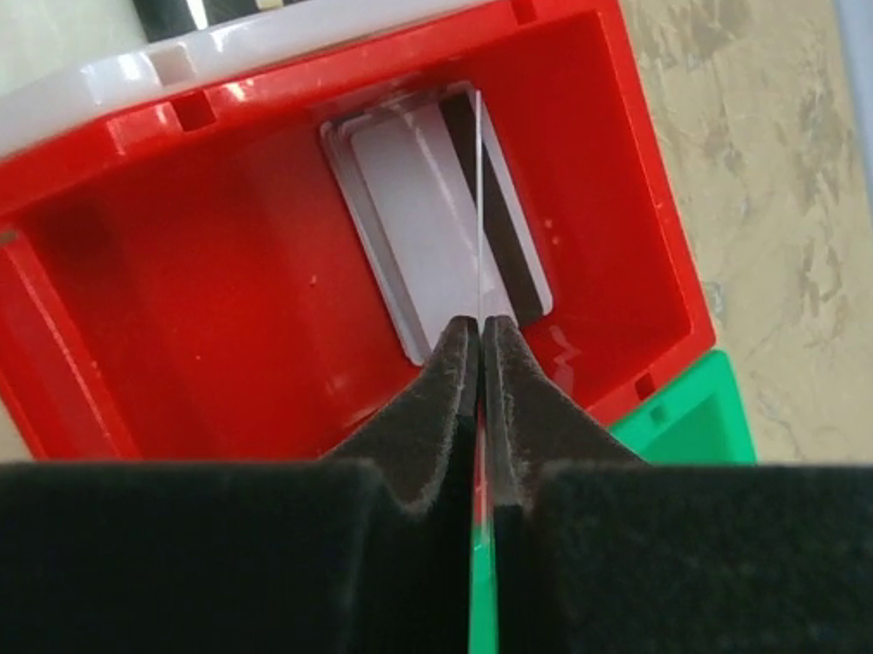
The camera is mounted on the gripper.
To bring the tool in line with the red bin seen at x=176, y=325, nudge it left.
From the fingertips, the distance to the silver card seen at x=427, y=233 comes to 0.109 m.
